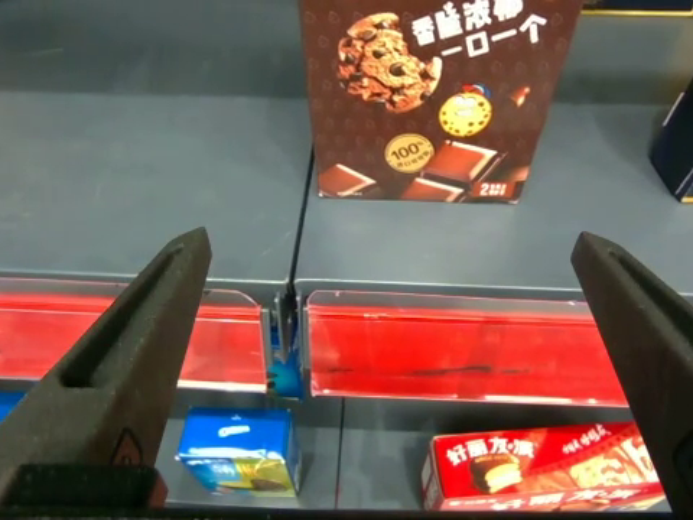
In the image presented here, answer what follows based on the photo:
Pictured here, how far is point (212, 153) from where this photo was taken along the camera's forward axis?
0.793 ft

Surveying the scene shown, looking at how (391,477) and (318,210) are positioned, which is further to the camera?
(391,477)

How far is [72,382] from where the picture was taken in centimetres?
7.5

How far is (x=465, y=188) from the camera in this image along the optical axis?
0.21 metres

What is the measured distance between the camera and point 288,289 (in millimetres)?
191

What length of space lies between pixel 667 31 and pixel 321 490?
51.2 cm

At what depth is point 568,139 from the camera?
0.24 m

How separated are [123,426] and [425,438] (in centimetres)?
51.2

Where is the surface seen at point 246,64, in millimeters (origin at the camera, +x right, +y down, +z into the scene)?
(-62, -121, 292)

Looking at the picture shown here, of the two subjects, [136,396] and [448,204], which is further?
[448,204]

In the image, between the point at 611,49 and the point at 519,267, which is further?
the point at 611,49

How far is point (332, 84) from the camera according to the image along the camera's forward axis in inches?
7.02

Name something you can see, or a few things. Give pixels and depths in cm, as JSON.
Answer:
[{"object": "brown cookie box", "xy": [429, 94], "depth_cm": 18.0}]

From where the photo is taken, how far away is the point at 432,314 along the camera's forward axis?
0.18 metres

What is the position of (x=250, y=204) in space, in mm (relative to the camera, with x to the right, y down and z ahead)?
(-44, -25, 218)

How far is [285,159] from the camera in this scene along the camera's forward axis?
23.7cm

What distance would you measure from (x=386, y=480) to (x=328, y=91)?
456 mm

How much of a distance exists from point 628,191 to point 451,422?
39.4 centimetres
